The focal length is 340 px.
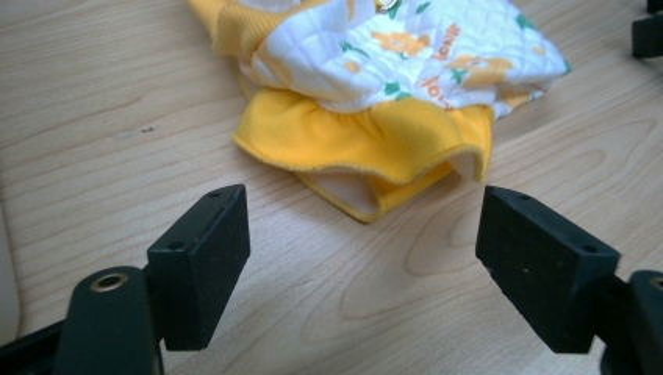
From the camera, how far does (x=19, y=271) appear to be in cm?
11.1

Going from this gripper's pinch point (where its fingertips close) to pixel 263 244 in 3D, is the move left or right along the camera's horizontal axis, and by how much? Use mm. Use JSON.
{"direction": "left", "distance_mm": 35}

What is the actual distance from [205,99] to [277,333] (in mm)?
111

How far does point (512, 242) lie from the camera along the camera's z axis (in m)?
0.080

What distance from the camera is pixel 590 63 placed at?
8.25 inches

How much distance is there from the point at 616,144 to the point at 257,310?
0.193 meters

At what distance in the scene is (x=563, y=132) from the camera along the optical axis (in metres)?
0.175

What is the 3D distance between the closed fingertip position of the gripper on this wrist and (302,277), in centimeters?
3.2

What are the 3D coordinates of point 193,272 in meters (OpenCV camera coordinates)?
(-0.026, 0.016, 0.064)

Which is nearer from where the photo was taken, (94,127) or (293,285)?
(293,285)

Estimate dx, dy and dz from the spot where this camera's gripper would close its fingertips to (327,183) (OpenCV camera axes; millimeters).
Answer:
(-11, -9, 23)

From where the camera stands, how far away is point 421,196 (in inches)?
5.68

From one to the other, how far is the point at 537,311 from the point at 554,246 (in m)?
0.016

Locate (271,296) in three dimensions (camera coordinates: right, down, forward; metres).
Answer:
(-0.021, 0.037, 0.116)

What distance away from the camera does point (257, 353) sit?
10.6 centimetres

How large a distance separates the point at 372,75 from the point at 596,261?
3.63 inches

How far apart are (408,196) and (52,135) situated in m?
0.149

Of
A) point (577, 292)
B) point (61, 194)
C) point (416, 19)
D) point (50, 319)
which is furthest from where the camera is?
point (416, 19)

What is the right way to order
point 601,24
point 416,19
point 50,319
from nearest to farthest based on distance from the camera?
1. point 50,319
2. point 416,19
3. point 601,24

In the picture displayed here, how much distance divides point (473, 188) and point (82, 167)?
162mm

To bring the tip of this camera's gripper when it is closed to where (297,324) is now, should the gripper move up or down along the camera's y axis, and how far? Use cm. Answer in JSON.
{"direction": "down", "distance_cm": 3.8}

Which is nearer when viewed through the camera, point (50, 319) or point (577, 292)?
point (577, 292)

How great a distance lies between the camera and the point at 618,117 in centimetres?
18.5

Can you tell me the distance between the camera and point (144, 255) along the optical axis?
0.389 ft

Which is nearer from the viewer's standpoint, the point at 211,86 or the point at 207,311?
the point at 207,311

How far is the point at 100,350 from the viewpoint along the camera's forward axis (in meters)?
0.047

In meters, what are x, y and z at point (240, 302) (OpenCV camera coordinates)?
(-0.031, 0.039, 0.114)
